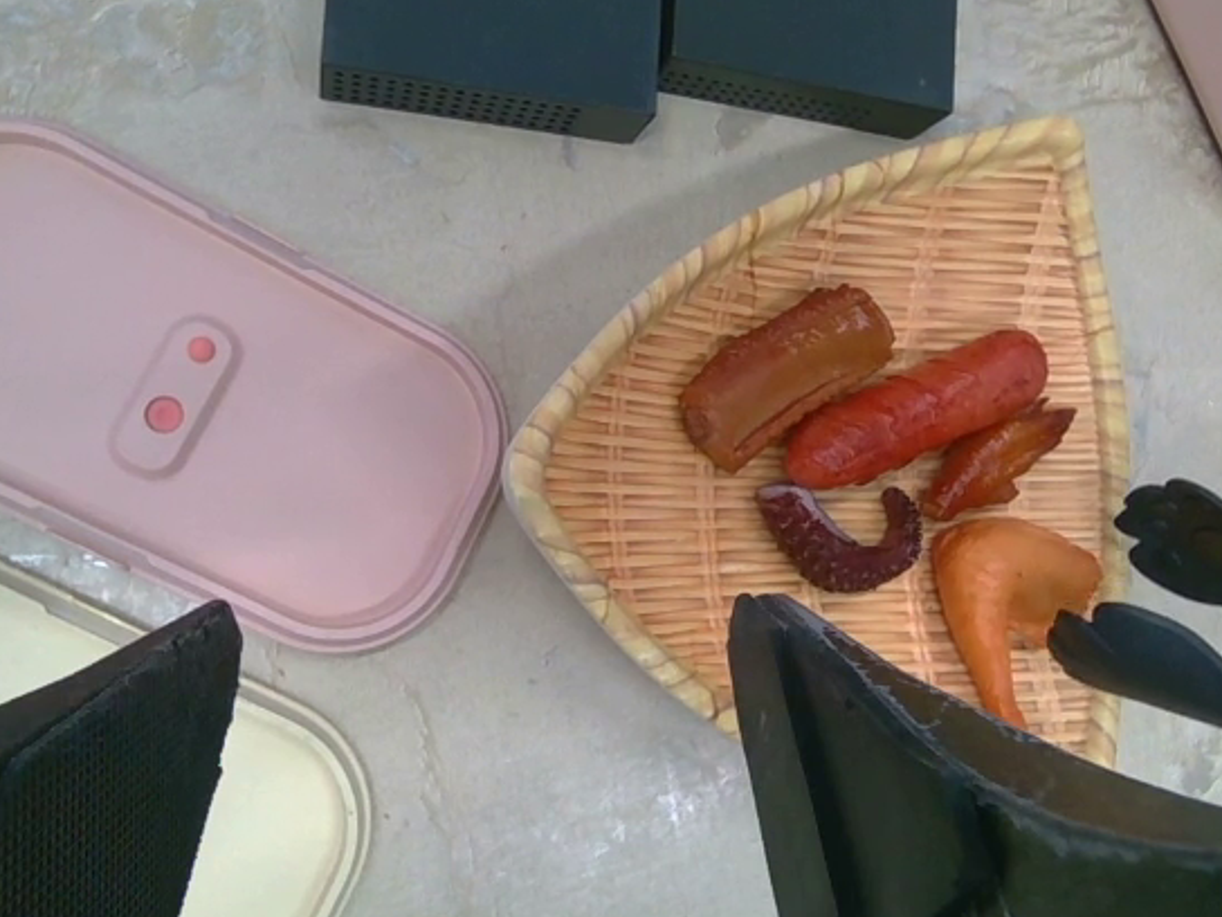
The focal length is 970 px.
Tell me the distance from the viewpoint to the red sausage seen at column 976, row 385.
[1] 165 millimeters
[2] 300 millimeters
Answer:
2
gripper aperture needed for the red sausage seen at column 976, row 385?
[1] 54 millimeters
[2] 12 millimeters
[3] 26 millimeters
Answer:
3
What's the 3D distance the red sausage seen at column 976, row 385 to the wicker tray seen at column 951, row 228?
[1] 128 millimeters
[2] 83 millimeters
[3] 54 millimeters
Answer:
3
